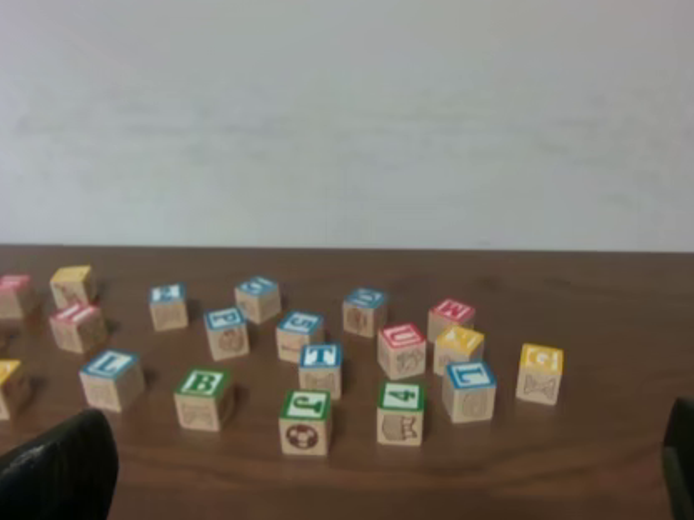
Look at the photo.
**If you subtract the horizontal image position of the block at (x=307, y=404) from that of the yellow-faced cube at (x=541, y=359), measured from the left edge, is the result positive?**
yes

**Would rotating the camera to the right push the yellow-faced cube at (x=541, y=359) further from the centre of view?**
no

